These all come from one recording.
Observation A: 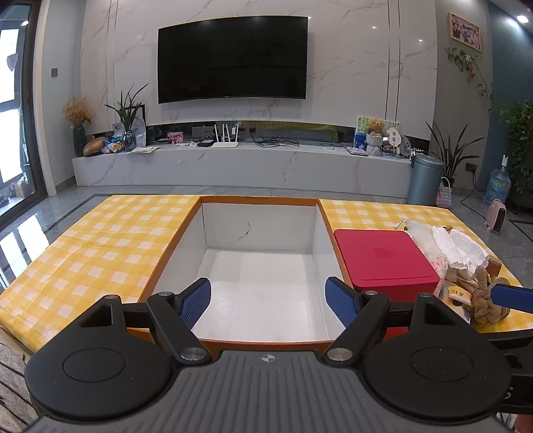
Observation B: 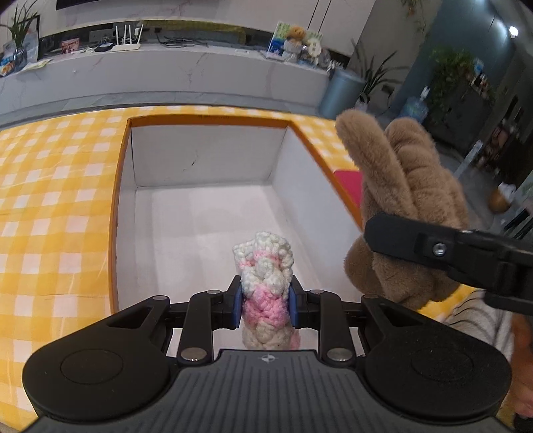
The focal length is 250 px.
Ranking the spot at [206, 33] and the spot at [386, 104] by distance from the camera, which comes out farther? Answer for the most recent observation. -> The spot at [386, 104].
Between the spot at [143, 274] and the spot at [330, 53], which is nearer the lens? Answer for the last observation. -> The spot at [143, 274].
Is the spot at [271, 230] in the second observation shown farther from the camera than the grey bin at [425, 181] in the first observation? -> No.
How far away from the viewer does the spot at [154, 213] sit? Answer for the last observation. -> 0.29 m.
